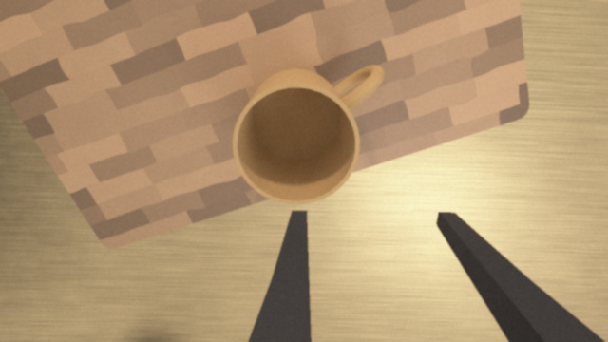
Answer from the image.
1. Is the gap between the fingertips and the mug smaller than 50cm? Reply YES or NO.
YES
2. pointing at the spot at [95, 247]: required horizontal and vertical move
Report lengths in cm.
left: 24.8cm, down: 14.4cm
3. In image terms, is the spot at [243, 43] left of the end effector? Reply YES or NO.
YES
